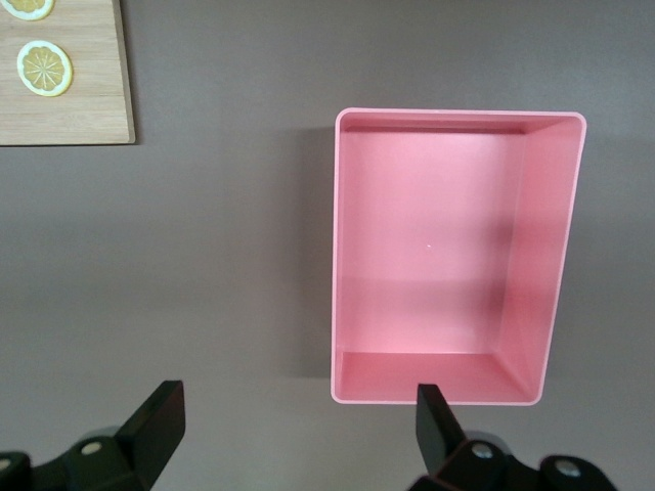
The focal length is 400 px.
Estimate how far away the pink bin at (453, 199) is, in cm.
44.7
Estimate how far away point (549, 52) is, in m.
0.448
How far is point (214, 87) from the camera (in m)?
0.460
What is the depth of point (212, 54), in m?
0.451
